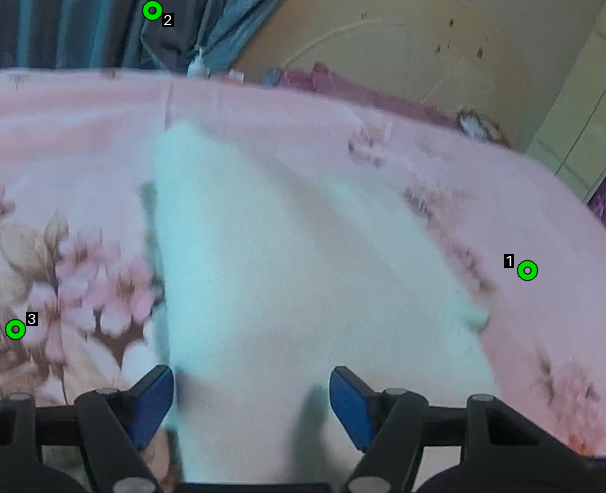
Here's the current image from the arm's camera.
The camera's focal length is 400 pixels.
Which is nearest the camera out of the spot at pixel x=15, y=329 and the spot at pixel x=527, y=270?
spot at pixel x=15, y=329

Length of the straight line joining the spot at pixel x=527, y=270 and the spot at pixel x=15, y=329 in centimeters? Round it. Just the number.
48

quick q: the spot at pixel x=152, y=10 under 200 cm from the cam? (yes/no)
Yes.

